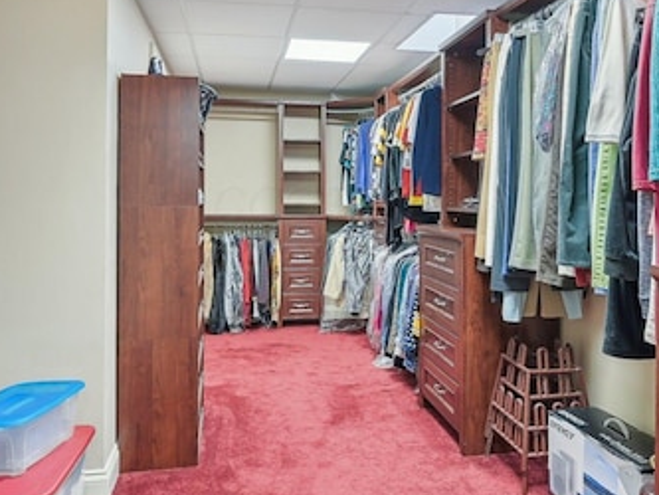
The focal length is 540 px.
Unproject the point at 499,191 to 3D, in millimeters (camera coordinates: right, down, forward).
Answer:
(669, -228, 2092)

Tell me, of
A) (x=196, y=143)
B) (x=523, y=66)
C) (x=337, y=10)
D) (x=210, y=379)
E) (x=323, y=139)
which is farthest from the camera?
(x=323, y=139)

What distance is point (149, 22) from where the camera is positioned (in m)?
3.21

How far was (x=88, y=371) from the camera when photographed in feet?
7.25

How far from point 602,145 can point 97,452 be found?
214cm

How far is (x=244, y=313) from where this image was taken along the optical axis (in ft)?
16.3

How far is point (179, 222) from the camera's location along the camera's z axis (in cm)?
237

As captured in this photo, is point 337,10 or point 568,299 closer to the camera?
point 568,299

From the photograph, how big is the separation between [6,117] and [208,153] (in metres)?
3.26

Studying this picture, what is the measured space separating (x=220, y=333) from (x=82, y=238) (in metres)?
2.82

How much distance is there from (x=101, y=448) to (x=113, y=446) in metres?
0.13

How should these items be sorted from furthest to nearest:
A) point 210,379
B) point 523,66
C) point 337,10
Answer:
1. point 210,379
2. point 337,10
3. point 523,66

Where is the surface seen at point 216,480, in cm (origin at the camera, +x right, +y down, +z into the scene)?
(-47, 97, 237)

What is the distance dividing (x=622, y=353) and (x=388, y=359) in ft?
8.48

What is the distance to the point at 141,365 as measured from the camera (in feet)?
7.85

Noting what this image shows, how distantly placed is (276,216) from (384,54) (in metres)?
1.86

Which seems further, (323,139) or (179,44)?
(323,139)

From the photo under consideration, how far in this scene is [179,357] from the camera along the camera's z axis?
242cm

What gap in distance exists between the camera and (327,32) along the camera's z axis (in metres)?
3.41

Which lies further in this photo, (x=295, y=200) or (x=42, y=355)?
(x=295, y=200)

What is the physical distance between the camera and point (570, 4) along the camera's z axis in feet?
5.62

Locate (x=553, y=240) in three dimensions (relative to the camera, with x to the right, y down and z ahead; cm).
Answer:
(75, -3, 180)

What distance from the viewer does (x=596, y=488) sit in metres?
1.96
